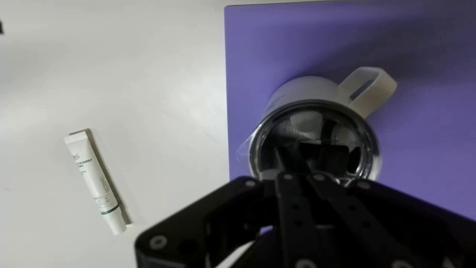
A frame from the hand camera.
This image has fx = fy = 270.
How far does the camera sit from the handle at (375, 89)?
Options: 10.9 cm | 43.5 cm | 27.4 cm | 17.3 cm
17.3 cm
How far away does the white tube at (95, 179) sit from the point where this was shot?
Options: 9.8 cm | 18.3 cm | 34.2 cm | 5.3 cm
34.2 cm
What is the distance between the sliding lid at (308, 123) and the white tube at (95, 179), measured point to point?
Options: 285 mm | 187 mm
285 mm
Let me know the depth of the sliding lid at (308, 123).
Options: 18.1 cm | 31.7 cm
18.1 cm
